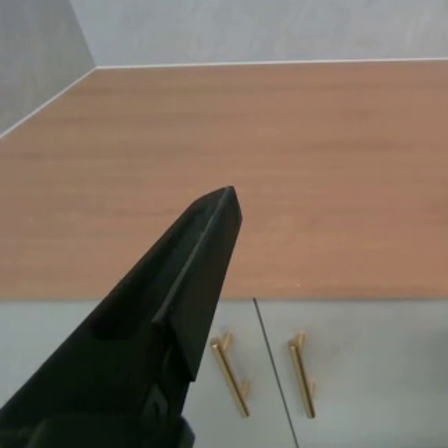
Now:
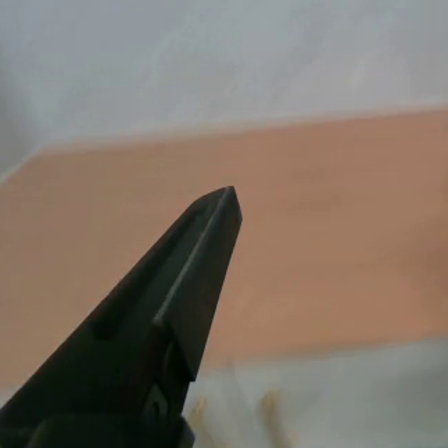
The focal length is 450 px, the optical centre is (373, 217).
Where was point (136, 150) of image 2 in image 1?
[190, 77]
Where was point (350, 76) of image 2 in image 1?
[416, 18]
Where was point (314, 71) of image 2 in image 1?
[378, 8]
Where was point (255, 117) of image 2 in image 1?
[312, 54]
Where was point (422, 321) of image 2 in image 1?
out of view
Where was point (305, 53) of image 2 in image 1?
out of view
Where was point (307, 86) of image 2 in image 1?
[369, 25]
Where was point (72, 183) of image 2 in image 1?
[125, 104]
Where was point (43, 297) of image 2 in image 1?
[84, 209]
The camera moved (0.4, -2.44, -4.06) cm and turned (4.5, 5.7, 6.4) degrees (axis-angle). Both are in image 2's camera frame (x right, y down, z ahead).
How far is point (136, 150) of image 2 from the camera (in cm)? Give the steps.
Match in image 1: (190, 77)
Lens distortion: small
With the camera's turn undone = (190, 77) rotated by (-4.5, -5.7, -6.4) degrees = (127, 133)
Disparity in y = 133 − 150 = -17 px
Pixels from centre = 133 − 217 = -84 px
Depth = (focal length × move down − pixels from centre × move ahead) ÷ disparity = (450 × (-2.44) − (-84) × (-4.06)) ÷ (-17) = (-1098 − 341.04) ÷ (-17) = -1439.04 ÷ (-17) = 84.6 cm
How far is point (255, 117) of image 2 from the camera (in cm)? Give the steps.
Match in image 1: (312, 54)
Lens distortion: small
With the camera's turn undone = (312, 54) rotated by (-4.5, -5.7, -6.4) degrees = (252, 100)
Disparity in y = 100 − 117 = -17 px
Pixels from centre = 100 − 217 = -117 px
Depth = (focal length × move down − pixels from centre × move ahead) ÷ disparity = (450 × (-2.44) − (-117) × (-4.06)) ÷ (-17) = (-1098 − 475.02) ÷ (-17) = -1573.02 ÷ (-17) = 92.5 cm
